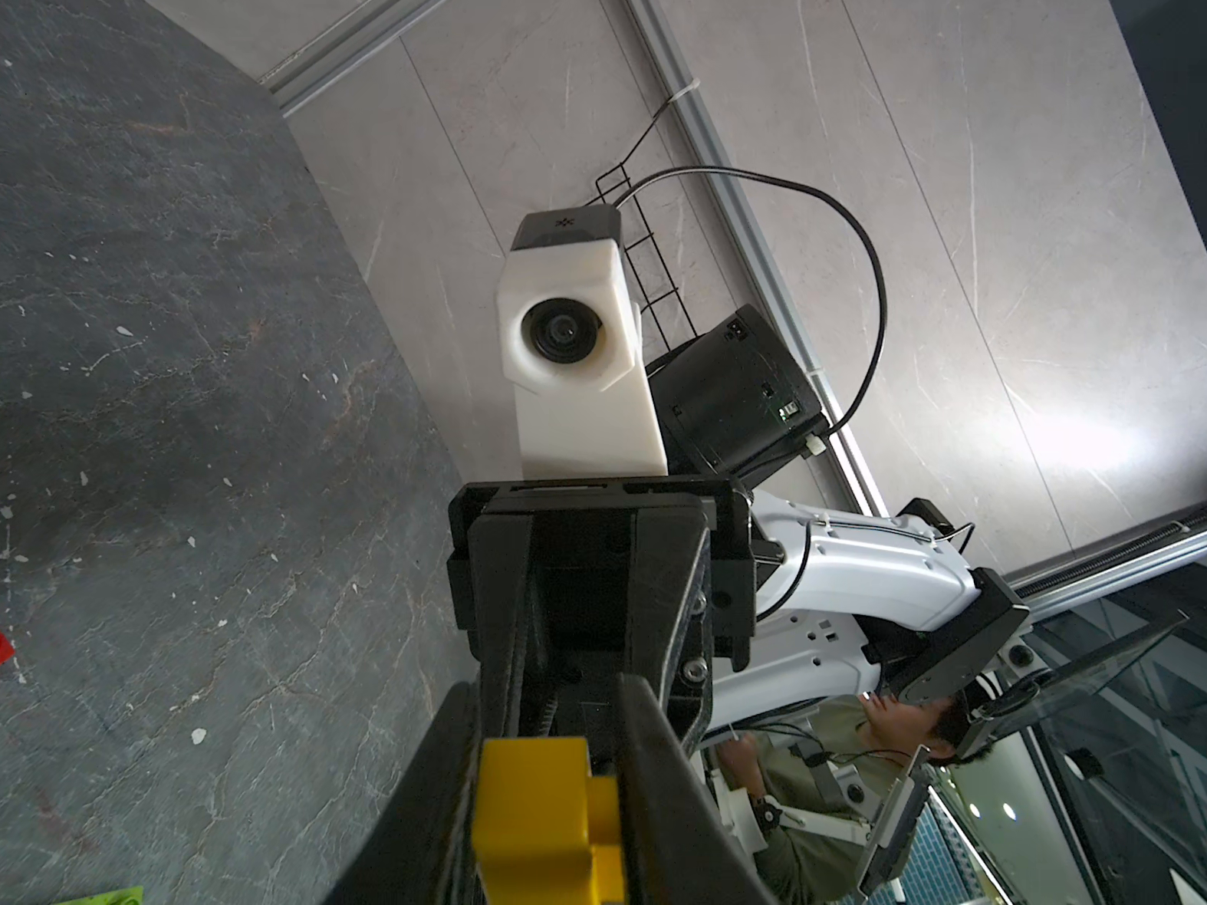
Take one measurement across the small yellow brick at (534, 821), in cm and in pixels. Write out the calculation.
Real size: about 2.0 cm
Edges: (473, 823), (619, 820)
Apparent size = sqrt((619 - 473)^2 + (823 - 820)^2) = 146 px
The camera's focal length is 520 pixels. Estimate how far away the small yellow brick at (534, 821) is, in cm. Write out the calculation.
Depth = focal length * real size / apparent size = 520 * 2.0 / 146 = 7.1 cm
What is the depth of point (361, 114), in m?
0.724
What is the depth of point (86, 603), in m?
0.237
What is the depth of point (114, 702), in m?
0.230
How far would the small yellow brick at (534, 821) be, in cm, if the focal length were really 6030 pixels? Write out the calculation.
Depth = focal length * real size / apparent size = 6030 * 2.0 / 146 = 82.6 cm
